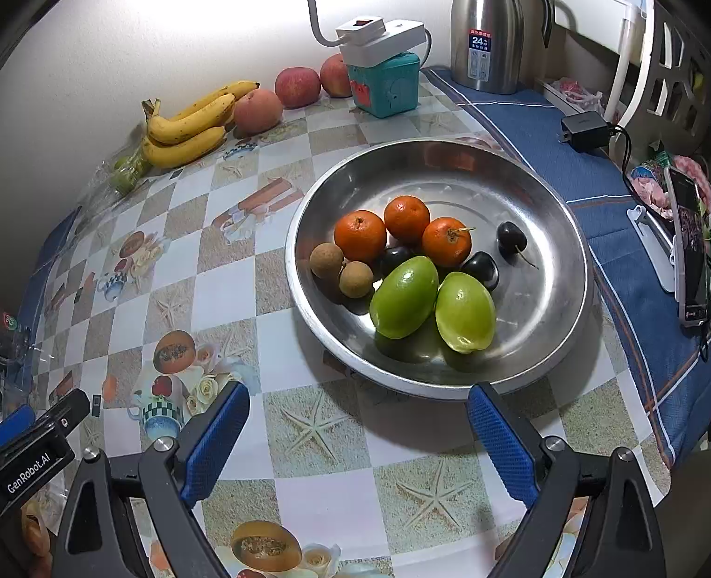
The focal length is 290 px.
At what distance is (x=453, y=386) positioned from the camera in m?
0.141

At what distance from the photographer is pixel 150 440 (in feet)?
0.562

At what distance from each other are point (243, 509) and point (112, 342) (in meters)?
0.227

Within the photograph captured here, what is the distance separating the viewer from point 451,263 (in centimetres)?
19.1

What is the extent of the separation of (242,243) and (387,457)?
0.217 meters

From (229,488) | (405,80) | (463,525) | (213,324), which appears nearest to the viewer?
(463,525)

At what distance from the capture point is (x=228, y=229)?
267 millimetres

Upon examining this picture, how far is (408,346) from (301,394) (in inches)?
3.10

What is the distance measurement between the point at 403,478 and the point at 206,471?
0.409ft

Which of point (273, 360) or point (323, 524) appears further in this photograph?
point (273, 360)

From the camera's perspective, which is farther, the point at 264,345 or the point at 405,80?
the point at 405,80

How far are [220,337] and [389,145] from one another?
8.84 inches

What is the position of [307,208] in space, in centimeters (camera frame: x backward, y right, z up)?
(-21.8, -3.8, 6.4)

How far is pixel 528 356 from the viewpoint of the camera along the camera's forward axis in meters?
0.153

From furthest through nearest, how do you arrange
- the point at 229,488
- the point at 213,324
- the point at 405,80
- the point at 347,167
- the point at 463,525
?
the point at 405,80, the point at 347,167, the point at 213,324, the point at 229,488, the point at 463,525

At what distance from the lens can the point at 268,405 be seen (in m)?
0.179

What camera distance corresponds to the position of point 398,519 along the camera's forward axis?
131 millimetres

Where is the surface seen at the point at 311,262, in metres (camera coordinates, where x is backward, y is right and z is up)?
(-0.198, -0.031, 0.018)

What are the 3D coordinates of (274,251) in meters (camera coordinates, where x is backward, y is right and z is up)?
(-0.243, -0.071, 0.033)

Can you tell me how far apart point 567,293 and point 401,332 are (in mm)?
130

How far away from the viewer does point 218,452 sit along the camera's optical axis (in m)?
0.077

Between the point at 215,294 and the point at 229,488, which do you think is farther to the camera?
the point at 215,294

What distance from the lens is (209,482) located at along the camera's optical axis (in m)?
0.065
